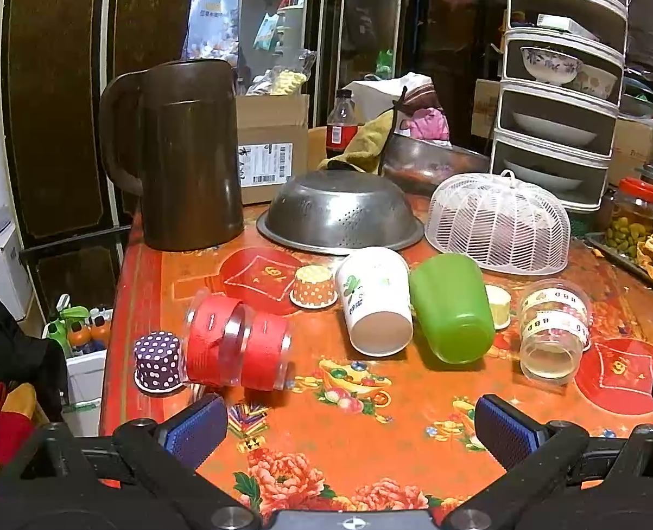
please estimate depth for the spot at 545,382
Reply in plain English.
302mm.

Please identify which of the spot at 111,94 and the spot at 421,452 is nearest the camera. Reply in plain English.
The spot at 421,452, I think.

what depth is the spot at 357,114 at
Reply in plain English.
Maybe 791mm.

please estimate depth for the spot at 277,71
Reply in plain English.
711mm.

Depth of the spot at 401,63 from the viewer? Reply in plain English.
I'd say 1196mm.

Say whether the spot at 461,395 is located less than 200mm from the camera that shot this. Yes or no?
no

